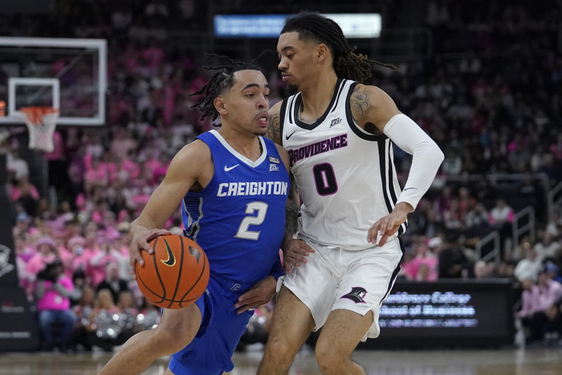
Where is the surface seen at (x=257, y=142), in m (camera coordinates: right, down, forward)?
(-0.14, -0.27, 5.11)

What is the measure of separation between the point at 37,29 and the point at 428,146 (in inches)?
607

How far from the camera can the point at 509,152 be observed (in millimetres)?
18391

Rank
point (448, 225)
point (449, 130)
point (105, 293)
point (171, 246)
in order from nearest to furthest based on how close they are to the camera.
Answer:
point (171, 246) < point (105, 293) < point (448, 225) < point (449, 130)

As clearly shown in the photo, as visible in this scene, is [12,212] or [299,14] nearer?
[299,14]

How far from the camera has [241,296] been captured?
500cm

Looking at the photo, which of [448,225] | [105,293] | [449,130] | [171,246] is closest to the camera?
[171,246]

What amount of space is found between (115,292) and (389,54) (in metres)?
12.4

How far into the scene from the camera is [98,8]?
20.9m

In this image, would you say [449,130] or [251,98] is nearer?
[251,98]

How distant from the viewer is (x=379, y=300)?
190 inches

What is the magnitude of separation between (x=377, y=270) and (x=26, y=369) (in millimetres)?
5803

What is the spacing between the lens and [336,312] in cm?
471

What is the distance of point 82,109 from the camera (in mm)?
12633

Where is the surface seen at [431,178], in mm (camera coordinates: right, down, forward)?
(845, -51, 4723)

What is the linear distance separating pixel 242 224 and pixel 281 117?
813 millimetres

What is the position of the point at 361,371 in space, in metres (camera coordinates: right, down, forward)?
(0.45, 1.03, 4.70)

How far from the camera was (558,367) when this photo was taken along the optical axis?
9859 mm

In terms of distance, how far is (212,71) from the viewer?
18203mm

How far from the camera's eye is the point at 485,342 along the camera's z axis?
1234 centimetres

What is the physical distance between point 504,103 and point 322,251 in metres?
16.1

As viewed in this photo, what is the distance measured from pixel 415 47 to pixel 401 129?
17910 millimetres

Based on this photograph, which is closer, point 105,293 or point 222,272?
point 222,272
